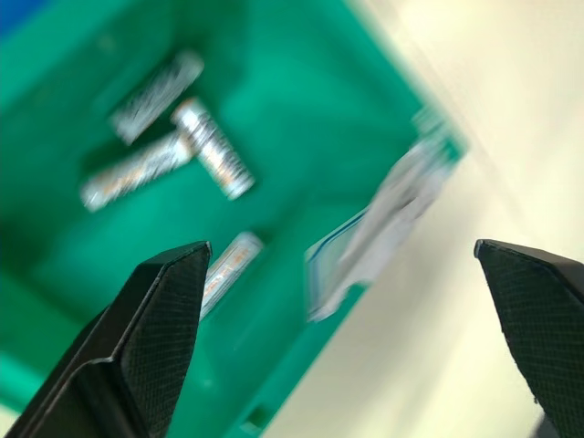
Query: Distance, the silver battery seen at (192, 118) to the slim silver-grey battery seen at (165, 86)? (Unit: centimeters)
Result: 1.9 centimeters
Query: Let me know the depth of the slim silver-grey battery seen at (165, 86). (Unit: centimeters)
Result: 16.9 centimeters
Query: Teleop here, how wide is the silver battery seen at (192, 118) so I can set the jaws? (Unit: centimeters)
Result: 1.8 centimeters
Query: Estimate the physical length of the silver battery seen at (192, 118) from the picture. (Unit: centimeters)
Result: 5.4 centimeters
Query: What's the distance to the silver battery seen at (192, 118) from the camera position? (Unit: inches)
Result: 7.1 inches
